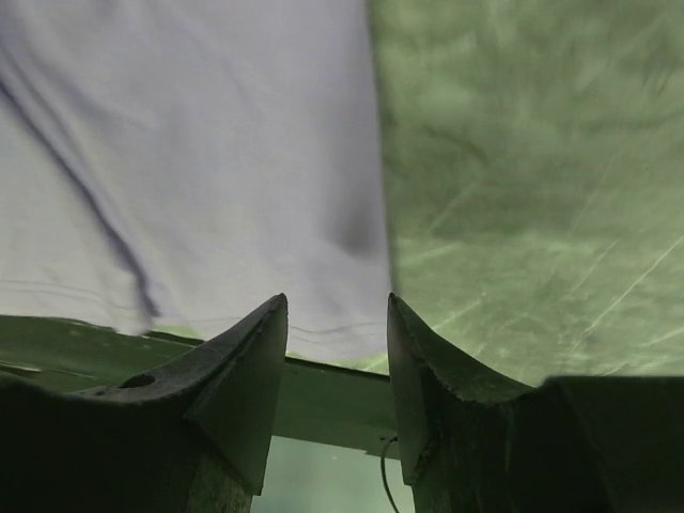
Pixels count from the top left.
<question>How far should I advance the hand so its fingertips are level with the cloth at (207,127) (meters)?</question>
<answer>roughly 0.044 meters</answer>
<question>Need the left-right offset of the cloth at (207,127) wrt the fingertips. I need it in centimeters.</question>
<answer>left 4.4 centimeters</answer>
